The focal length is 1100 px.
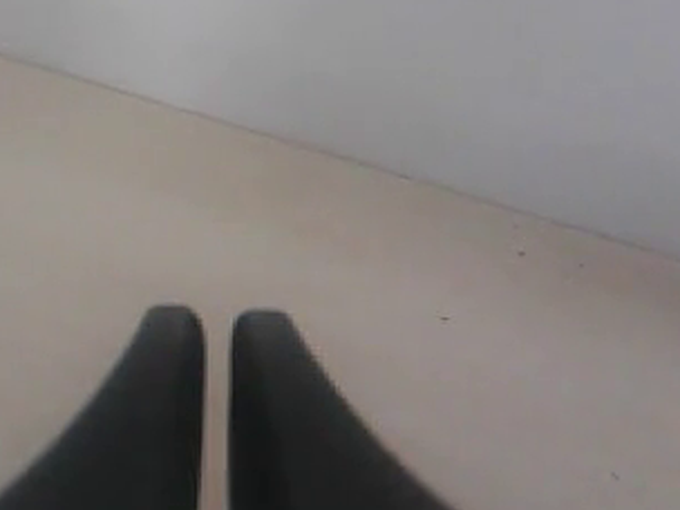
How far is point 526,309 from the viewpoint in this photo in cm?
58.7

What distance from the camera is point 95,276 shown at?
510mm

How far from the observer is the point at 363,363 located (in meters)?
0.51

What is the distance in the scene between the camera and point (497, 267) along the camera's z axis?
0.62m

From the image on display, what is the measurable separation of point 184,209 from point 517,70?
0.21 metres

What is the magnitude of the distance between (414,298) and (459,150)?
0.439 ft

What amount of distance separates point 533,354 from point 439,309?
0.161 feet

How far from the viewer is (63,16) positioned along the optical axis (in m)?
0.66

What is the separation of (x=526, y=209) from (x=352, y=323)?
0.626 ft

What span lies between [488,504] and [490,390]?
0.07 m

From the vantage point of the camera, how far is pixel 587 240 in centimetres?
67.3

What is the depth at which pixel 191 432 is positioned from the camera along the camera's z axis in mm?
88

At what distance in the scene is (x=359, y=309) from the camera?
54.6 centimetres

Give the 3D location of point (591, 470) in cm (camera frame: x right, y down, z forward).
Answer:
(10.5, 8.9, 49.2)

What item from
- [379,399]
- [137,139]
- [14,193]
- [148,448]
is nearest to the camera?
[148,448]

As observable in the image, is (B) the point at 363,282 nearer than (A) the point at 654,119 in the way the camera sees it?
Yes

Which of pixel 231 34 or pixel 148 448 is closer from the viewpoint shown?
pixel 148 448

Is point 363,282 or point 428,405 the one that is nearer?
point 428,405

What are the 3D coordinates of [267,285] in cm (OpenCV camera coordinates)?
(-3.6, 1.5, 54.3)

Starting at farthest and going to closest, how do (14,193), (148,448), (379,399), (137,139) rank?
(137,139), (14,193), (379,399), (148,448)

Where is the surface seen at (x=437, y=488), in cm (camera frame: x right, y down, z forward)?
(3.7, 9.1, 45.5)

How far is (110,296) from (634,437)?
243mm

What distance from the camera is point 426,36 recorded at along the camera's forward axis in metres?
0.63
